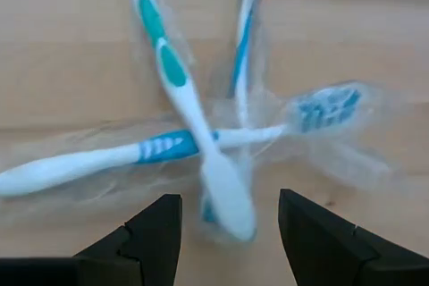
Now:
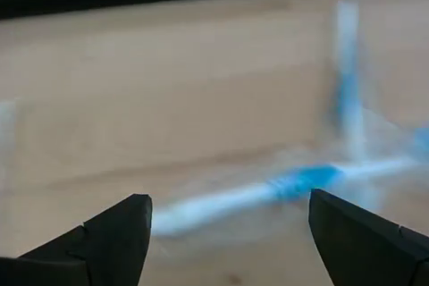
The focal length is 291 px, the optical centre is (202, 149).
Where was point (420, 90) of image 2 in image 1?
[309, 65]
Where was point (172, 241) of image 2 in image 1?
[10, 203]
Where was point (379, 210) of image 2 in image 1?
[253, 177]
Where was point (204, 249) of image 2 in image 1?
[49, 213]
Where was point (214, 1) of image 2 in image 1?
out of view
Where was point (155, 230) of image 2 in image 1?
out of view
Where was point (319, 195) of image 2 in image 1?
on the gripper
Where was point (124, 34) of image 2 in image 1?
out of view
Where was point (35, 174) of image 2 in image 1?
out of view
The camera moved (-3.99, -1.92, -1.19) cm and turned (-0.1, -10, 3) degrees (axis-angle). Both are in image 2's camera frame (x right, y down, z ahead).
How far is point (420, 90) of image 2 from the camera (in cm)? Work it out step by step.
Same point in image 1: (309, 65)
Lens distortion: small
With the camera's turn undone = (309, 65) rotated by (0.1, 10, -3) degrees = (366, 50)
Shift in x = 366 - 420 = -54 px
Pixels from centre = 366 - 202 = 164 px
Depth = (focal length * move right - pixels from centre * move ahead) / shift = (291 * (-3.99) - 164 * (-1.19)) / (-54) = (-1161.09 - (-195.16)) / (-54) = -965.93 / (-54) = 17.9 cm
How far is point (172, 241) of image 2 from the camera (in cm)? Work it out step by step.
Same point in image 1: (10, 203)
Lens distortion: small
With the camera's turn undone = (10, 203) rotated by (0.1, 10, -3) degrees = (79, 205)
Shift in x = 79 - 172 = -93 px
Pixels from centre = 79 - 202 = -123 px
Depth = (focal length * move right - pixels from centre * move ahead) / shift = (291 * (-3.99) - (-123) * (-1.19)) / (-93) = (-1161.09 - 146.37) / (-93) = -1307.46 / (-93) = 14.1 cm
